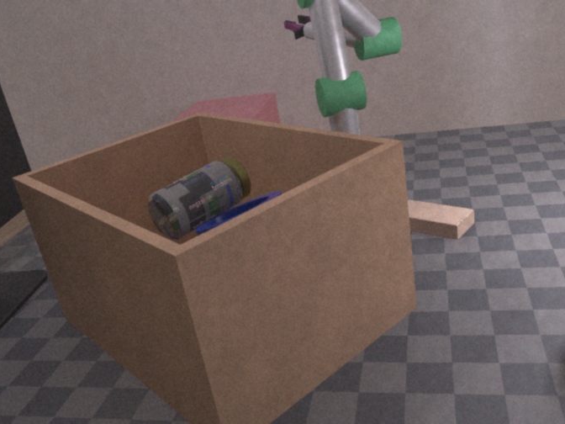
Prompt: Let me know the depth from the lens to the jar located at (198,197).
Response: about 0.677 m

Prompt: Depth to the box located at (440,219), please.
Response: about 0.889 m

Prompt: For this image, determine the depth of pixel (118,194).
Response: about 0.855 m

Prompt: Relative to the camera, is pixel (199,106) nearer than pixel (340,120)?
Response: no

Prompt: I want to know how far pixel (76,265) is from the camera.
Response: about 0.700 m

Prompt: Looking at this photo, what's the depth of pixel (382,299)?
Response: about 0.681 m

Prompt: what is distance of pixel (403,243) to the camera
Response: about 0.686 m

